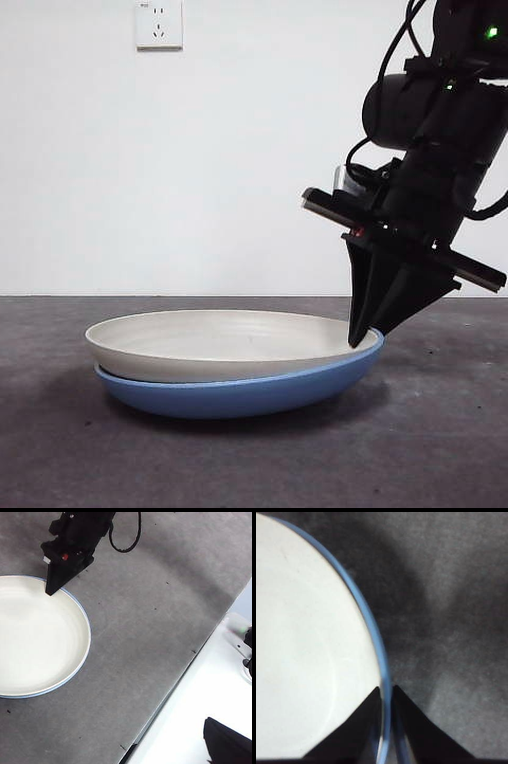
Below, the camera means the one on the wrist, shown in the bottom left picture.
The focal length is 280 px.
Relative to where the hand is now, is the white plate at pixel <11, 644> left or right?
left
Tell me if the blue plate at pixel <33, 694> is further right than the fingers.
no
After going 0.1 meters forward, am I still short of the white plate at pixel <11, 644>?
yes
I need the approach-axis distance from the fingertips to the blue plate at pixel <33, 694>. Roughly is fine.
22 centimeters
